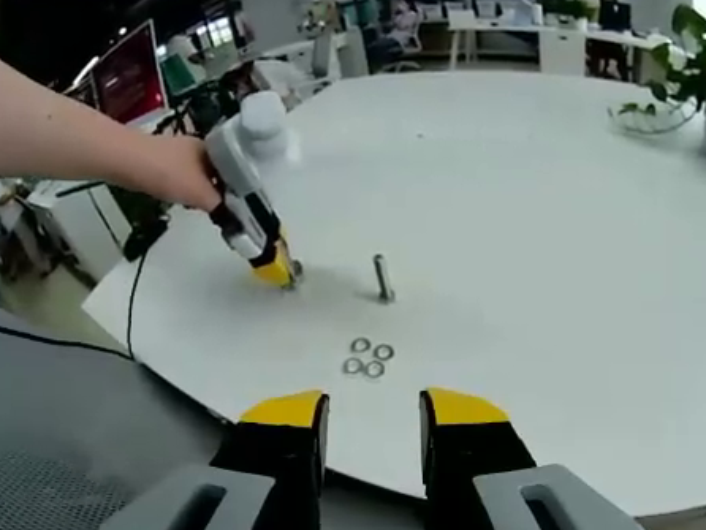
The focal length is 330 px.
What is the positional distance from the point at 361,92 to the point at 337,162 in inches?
19.99

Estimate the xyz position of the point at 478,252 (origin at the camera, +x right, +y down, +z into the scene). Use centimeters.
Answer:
(14.4, -1.3, 36.6)

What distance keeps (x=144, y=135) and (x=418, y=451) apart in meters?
0.34

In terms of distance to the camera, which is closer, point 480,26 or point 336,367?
point 336,367

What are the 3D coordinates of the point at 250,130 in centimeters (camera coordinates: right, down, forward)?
(-8.0, -10.3, 23.6)

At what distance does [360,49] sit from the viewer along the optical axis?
10.979ft

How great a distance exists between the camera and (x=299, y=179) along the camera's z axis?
60.1cm

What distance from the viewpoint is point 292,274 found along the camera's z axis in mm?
378

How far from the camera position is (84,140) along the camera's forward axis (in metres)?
0.18

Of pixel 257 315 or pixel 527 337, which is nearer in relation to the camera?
pixel 527 337

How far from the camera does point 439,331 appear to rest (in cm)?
30.6

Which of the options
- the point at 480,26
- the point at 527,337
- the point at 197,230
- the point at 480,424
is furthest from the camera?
the point at 480,26

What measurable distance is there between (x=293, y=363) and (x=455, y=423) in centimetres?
25.2

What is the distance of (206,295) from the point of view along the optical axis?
1.391 feet

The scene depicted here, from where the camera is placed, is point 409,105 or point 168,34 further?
point 168,34

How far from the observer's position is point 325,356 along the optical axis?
31.6cm

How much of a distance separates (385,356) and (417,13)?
212.00 inches

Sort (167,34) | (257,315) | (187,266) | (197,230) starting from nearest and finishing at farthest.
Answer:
(257,315)
(187,266)
(197,230)
(167,34)

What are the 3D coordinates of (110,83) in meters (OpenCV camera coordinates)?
(-0.676, -0.487, 0.638)

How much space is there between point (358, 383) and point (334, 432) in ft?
0.17

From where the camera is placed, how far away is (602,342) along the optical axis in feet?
0.80

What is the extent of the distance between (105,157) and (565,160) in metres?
0.62

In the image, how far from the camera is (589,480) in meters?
0.17
